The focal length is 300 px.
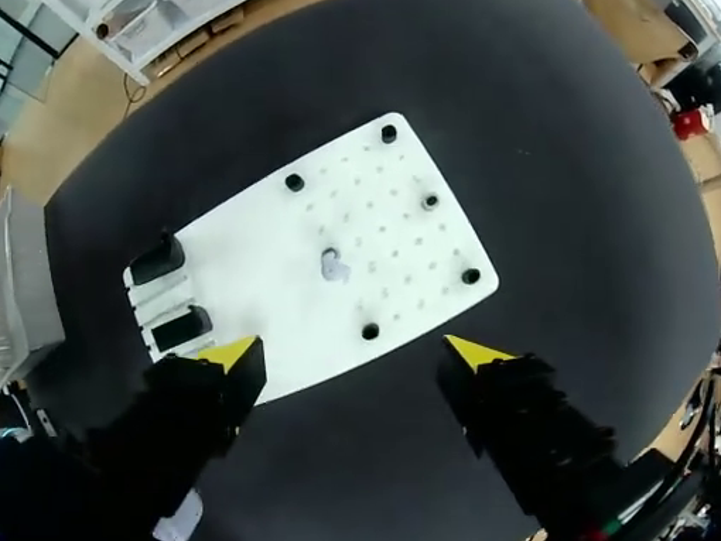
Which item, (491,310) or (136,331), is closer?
(491,310)

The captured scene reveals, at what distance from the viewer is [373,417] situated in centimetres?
21.4

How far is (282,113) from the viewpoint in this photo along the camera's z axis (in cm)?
22.3

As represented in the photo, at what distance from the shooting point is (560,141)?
20.7 centimetres

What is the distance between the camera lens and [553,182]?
0.21 metres

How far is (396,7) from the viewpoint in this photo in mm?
218

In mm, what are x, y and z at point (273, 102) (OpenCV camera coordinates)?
(-77, -145, 224)

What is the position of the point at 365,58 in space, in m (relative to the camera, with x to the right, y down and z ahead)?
(0.004, -0.189, 0.219)

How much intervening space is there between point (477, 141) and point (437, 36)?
0.12 metres

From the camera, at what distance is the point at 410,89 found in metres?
0.22

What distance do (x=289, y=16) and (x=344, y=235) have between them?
0.25 meters

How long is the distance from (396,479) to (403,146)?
0.28 metres

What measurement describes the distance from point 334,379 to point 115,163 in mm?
327

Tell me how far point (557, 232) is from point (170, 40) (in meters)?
1.68

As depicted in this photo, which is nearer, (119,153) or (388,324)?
(388,324)

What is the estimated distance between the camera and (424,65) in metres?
0.22

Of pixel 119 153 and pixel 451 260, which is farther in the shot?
pixel 119 153

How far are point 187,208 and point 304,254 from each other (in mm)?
120

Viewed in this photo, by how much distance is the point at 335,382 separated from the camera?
216 millimetres

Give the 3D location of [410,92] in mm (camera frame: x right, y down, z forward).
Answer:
(43, -148, 216)

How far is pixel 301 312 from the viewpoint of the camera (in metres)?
0.21
